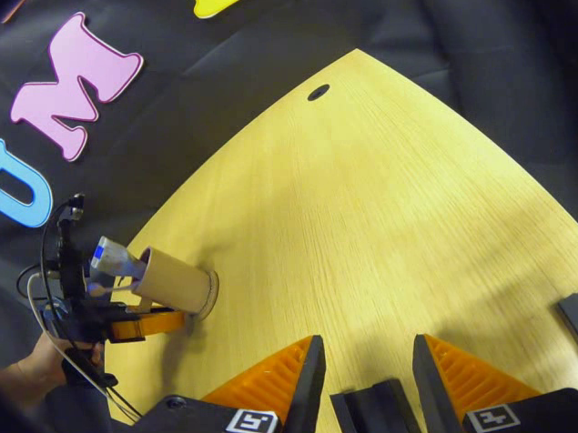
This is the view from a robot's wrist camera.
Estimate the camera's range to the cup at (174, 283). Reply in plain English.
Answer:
The depth of the cup at (174, 283) is 38.2 cm.
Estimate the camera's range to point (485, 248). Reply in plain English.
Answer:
The depth of point (485, 248) is 17.3 cm.
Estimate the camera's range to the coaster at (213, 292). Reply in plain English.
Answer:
The depth of the coaster at (213, 292) is 40.9 cm.
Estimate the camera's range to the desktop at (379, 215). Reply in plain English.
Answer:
The depth of the desktop at (379, 215) is 27.5 cm.
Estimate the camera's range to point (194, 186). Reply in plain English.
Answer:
The depth of point (194, 186) is 75.8 cm.
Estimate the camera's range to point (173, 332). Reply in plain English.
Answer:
The depth of point (173, 332) is 44.6 cm.
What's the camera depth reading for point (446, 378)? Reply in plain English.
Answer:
The distance from the camera to point (446, 378) is 8.5 cm.
